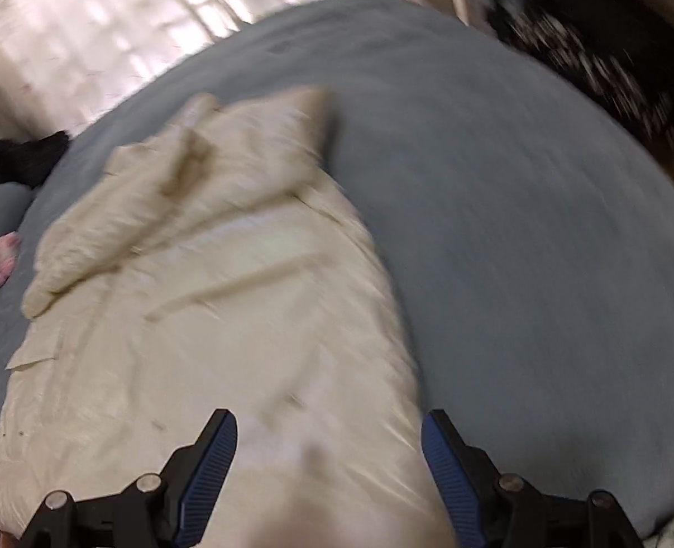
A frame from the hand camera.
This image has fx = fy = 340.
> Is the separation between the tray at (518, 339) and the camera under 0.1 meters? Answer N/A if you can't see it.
N/A
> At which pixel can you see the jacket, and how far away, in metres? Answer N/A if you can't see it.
(228, 332), 0.238 meters
